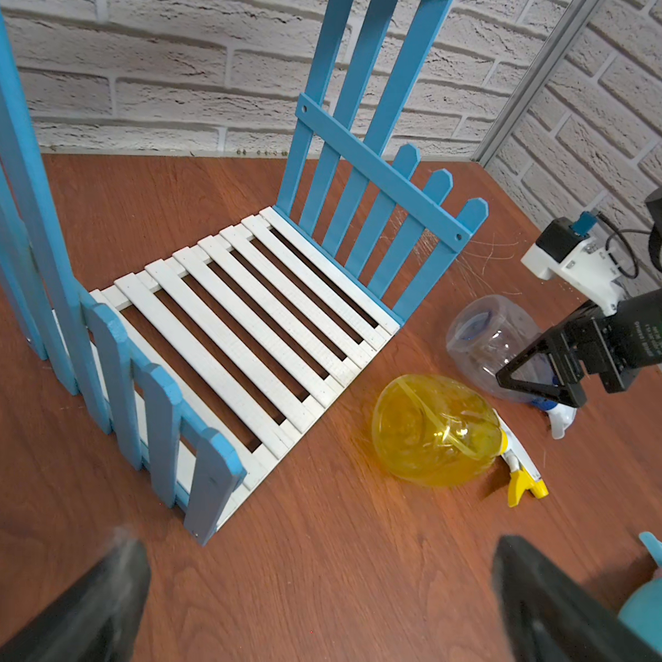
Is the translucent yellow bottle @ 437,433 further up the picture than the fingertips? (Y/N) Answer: Y
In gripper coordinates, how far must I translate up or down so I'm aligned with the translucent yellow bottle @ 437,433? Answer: Down: 10.4 centimeters
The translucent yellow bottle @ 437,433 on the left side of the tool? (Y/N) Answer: N
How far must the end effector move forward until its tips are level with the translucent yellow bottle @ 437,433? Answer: Approx. 16.7 centimeters
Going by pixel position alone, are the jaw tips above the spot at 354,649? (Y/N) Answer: Y
